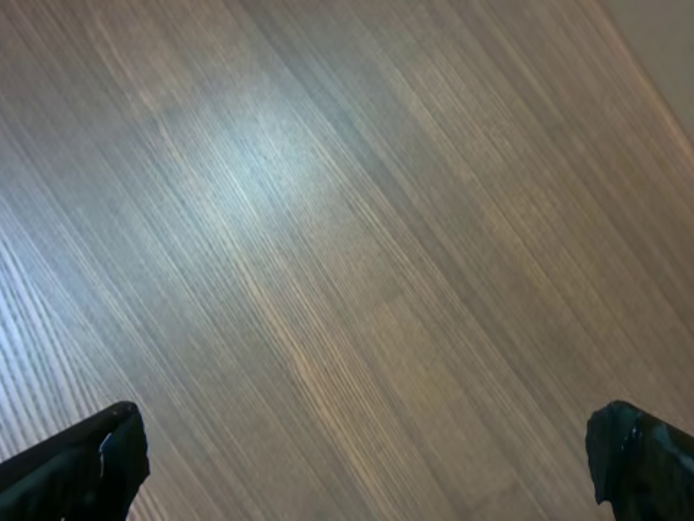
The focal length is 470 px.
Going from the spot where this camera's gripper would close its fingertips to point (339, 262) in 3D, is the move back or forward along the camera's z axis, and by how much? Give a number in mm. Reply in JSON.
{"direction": "forward", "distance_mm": 258}

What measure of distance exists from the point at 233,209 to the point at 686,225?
0.370 metres

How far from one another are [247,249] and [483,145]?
0.667 ft

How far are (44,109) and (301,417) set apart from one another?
0.961 feet

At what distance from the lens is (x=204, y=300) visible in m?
0.343

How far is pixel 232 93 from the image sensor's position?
36.6 cm

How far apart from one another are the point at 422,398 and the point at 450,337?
4.9 cm

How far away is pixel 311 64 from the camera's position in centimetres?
37.4

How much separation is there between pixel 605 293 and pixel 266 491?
297 millimetres

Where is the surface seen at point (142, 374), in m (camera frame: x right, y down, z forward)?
(-0.142, 0.079, 0.333)

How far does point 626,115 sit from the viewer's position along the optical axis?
0.387m

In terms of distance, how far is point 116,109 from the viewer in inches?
14.12

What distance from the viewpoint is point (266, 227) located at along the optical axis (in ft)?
1.159

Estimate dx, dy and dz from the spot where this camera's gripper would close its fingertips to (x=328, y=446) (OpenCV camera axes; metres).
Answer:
(-0.017, 0.098, 0.239)

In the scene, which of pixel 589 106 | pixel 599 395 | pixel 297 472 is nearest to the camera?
pixel 297 472

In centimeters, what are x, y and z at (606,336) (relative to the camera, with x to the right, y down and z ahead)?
(20.6, 6.0, 35.8)

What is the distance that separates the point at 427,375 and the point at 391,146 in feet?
0.584

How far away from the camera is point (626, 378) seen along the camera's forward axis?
35.5 centimetres

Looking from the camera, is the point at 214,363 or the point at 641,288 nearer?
the point at 214,363

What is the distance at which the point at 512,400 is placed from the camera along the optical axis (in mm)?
347

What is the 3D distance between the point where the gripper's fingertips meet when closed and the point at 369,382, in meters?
0.253

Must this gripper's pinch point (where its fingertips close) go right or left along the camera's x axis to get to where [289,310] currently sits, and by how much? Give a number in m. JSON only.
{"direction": "left", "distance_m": 0.046}

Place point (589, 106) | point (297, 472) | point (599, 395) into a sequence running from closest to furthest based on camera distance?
point (297, 472), point (599, 395), point (589, 106)

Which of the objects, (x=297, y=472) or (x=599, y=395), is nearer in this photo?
(x=297, y=472)

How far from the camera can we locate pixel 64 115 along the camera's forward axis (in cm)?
35.5

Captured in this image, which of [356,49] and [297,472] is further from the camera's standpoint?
[356,49]

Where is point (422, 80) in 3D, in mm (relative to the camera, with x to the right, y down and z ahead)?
(62, -147, 379)
